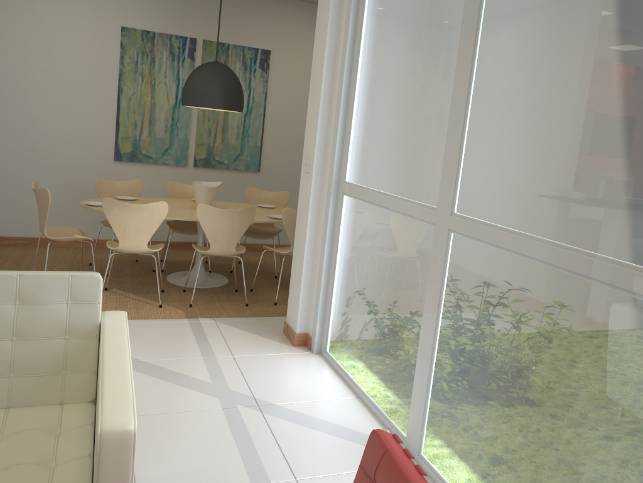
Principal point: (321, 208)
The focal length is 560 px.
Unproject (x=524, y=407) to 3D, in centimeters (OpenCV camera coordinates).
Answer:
(78, 76, 213)

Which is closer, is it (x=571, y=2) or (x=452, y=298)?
(x=571, y=2)

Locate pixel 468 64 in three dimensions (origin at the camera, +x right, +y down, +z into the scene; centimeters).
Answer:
(68, -66, 255)

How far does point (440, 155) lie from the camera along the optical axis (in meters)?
2.75

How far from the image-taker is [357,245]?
3589mm

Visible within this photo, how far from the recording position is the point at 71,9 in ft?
19.8

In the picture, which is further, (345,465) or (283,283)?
(283,283)

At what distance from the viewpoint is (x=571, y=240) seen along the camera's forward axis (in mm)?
1960

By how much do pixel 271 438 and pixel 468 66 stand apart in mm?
2085

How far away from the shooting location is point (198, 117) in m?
6.66

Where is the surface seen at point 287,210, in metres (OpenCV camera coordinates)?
(-0.30, 0.02, 4.98)

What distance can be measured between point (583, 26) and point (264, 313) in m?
3.55

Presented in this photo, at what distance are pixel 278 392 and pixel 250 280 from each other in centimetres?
252

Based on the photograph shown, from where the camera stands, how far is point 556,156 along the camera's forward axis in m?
2.04

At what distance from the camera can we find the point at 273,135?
704 centimetres

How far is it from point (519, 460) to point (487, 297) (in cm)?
63

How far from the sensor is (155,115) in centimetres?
648

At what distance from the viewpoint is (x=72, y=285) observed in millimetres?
2193

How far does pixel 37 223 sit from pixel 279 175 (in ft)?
9.36

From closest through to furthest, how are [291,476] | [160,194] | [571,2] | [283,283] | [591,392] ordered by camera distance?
[591,392] < [571,2] < [291,476] < [283,283] < [160,194]

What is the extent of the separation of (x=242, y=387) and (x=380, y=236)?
4.10ft

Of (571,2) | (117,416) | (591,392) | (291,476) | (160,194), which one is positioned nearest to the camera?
(117,416)

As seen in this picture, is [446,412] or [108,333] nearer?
[108,333]
